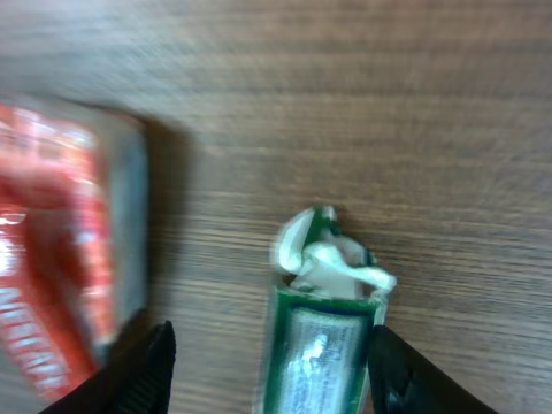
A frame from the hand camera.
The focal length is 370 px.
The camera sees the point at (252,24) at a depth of 10.7 cm.
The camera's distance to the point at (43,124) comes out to 9.9 cm.
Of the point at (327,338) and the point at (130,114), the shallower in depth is the point at (327,338).
